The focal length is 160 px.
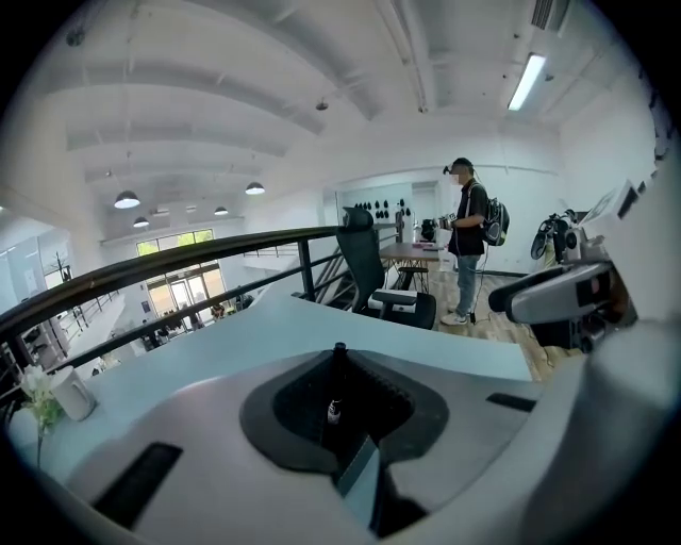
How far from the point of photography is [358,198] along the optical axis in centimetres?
561.7

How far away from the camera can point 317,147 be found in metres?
4.089

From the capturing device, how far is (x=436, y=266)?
138.66 inches

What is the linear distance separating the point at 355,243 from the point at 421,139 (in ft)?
12.143

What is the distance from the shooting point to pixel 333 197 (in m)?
5.640

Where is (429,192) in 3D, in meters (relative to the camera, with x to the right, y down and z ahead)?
(2.904, -2.602, 4.542)

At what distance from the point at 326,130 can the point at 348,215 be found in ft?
15.189

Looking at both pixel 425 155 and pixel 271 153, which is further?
pixel 271 153

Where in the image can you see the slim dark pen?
[337, 375]

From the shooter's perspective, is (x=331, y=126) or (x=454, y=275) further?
(x=331, y=126)

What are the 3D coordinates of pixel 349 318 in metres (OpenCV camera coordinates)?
(0.028, 0.143, 0.475)

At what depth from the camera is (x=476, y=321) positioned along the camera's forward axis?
149.2 cm

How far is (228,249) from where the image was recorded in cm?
57.9

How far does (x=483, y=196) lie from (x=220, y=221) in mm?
7709

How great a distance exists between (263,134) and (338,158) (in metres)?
2.177

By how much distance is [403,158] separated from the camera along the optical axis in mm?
3168

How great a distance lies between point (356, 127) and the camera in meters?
3.397

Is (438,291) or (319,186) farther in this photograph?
(319,186)
